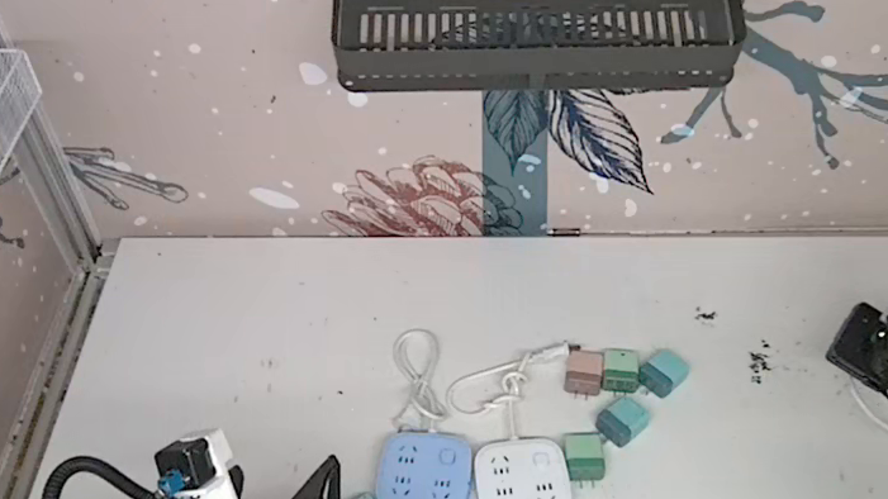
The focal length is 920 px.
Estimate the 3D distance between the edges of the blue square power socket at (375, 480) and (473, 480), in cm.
10.3
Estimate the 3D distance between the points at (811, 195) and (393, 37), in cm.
60.9
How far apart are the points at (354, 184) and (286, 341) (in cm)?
23.5
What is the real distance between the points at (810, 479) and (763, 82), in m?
0.47
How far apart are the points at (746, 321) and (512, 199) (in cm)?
34.5
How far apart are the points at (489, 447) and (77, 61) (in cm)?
65.6
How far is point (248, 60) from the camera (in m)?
1.08
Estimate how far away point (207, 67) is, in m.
1.09
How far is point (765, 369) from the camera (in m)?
1.10
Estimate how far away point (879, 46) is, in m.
1.07
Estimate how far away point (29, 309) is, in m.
1.19
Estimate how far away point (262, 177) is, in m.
1.21
